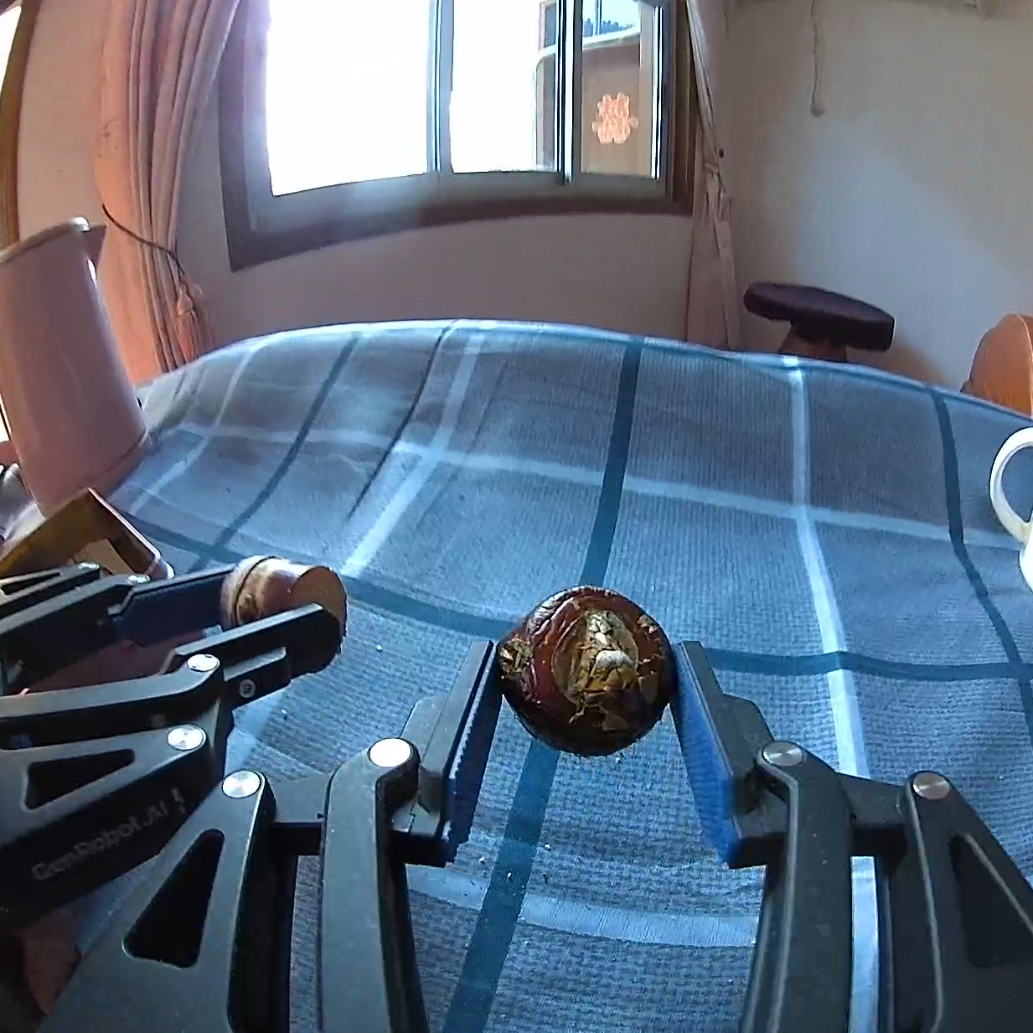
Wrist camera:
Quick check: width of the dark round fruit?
3.7 centimeters.
